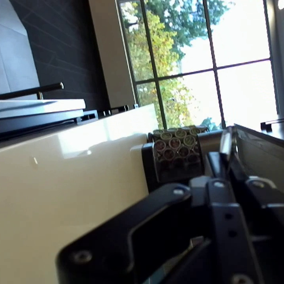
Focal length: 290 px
Find the distance between point (x=35, y=193) and the camera. No need to be exact.
I'd estimate 0.24 m.
Find the distance between the silver spoon at pixel (x=226, y=139) and the camera. No need to be exact.
I'd estimate 0.15 m.
Find the distance between point (x=110, y=67) and the camera. No need to be exact.
I'd estimate 4.27 m.
Find the distance between point (x=178, y=130) and the camera. No need to be exact.
I'd estimate 1.22 m.
Find the distance between point (x=72, y=227) and the camera. No need to be exact.
I'd estimate 0.30 m.
Find the distance between point (x=198, y=175) and the camera. No need to be exact.
I'd estimate 0.98 m.
Which has the lower depth value, point (x=84, y=152) or point (x=38, y=74)?
Point (x=84, y=152) is in front.
The silver spoon at pixel (x=226, y=139) from point (x=84, y=152), distance? No need to be exact.
Best guess: 0.26 m.
